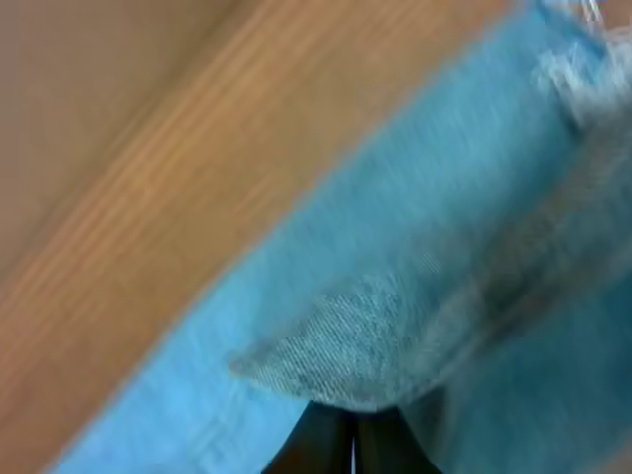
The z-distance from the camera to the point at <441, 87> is 0.172 m.
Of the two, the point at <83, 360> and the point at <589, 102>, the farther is the point at <83, 360>.
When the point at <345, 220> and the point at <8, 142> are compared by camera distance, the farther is the point at <8, 142>.
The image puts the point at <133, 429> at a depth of 0.242 m.
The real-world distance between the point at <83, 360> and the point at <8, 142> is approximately 0.126 m.
